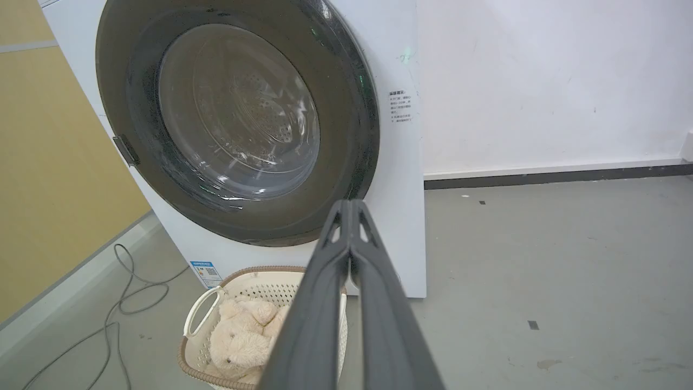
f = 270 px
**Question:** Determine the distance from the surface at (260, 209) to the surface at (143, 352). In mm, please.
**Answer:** Looks like 521 mm.

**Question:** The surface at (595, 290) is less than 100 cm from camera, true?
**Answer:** yes

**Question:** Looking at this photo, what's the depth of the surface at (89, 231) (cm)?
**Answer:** 92.3 cm, roughly.

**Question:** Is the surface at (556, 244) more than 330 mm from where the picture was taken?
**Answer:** yes

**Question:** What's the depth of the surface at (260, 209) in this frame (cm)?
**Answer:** Looks like 52.2 cm.

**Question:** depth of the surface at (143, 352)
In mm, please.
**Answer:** 647 mm from the camera.

